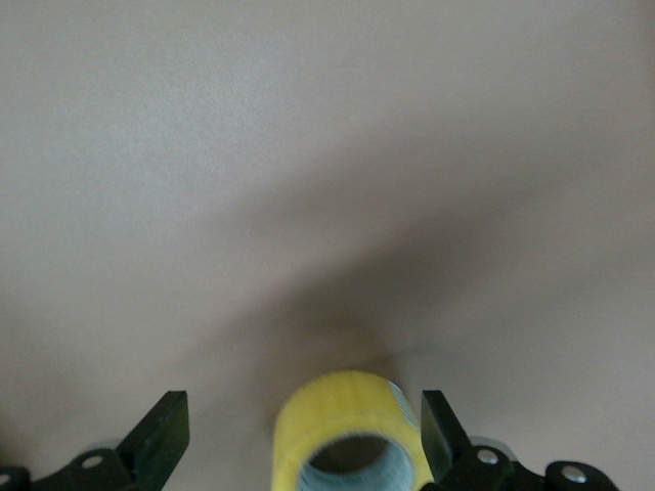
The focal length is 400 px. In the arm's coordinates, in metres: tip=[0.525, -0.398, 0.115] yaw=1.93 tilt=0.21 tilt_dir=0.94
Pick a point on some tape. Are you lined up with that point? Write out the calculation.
Tape: pixel (342, 406)
Where the gripper would land: (295, 297)
Gap right in the picture ~ 0.026 m
Gap up in the picture ~ -0.060 m
Picture right, in the arm's axes = (cos(yaw), sin(yaw)) = (cos(1.93), sin(1.93)) = (-0.352, 0.936)
Picture up, in the arm's axes = (-sin(yaw), cos(yaw)) = (-0.936, -0.352)
Move = gap right * picture right + gap up * picture up = 0.026 * (-0.352, 0.936) + (-0.060) * (-0.936, -0.352) = (0.047, 0.045) m
New position = tip + move = (0.525, -0.398) + (0.047, 0.045) = (0.572, -0.353) m
Length of the move = sqrt(0.047**2 + 0.045**2) = 0.065 m
Lined up (within 0.02 m)? 0.065 >= 0.02, so no
